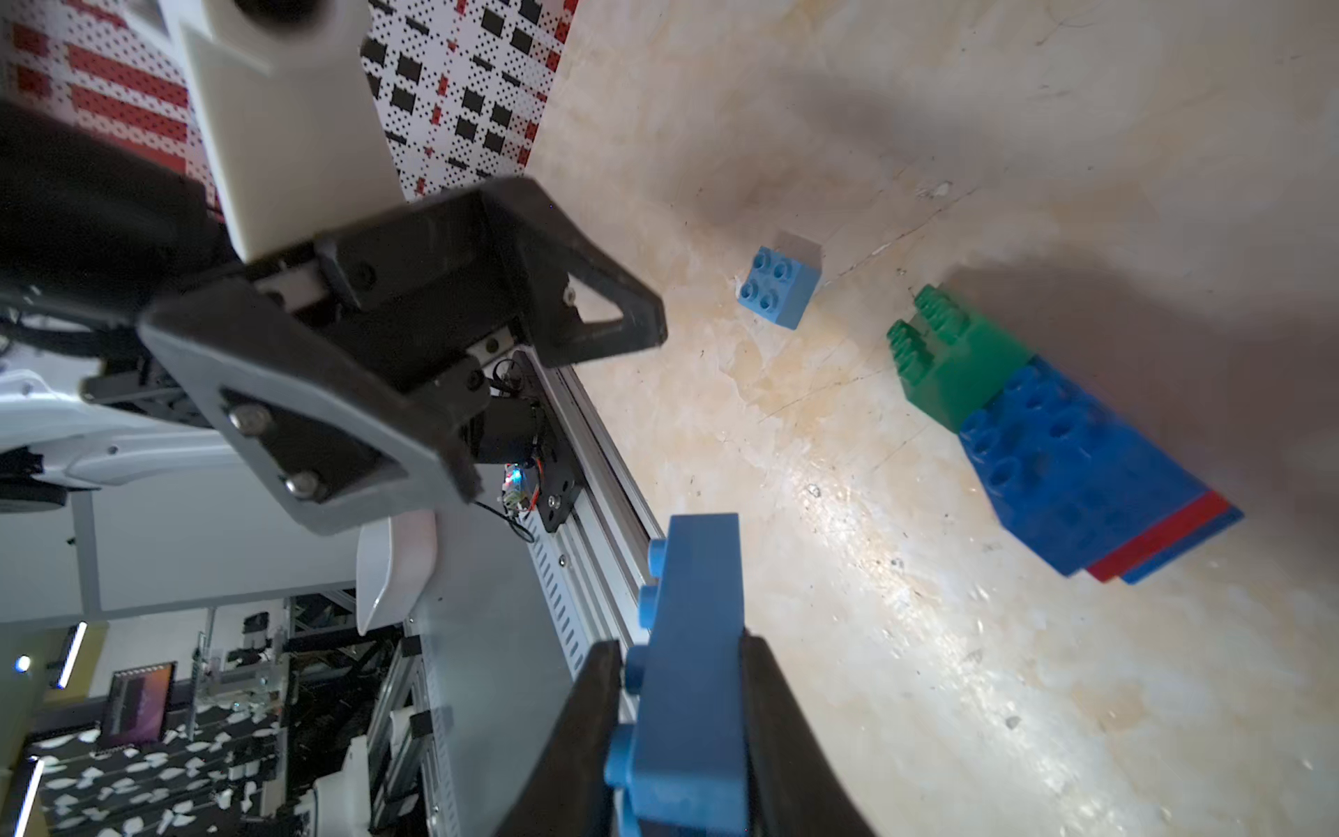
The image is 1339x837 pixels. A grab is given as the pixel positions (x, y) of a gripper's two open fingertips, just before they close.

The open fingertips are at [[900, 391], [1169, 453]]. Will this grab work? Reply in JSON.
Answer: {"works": false, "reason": "finger_hits_object"}

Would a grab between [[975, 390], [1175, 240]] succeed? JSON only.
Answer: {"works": false, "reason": "finger_hits_object"}

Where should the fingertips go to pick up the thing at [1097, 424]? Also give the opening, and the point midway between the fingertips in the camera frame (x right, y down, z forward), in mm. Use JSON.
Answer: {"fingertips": [[919, 452], [1064, 317]], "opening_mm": 55, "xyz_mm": [100, -7, 150]}

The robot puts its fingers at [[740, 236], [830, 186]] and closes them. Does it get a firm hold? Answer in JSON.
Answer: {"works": false, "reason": "misses"}

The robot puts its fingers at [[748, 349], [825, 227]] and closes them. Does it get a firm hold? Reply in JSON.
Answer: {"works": true}

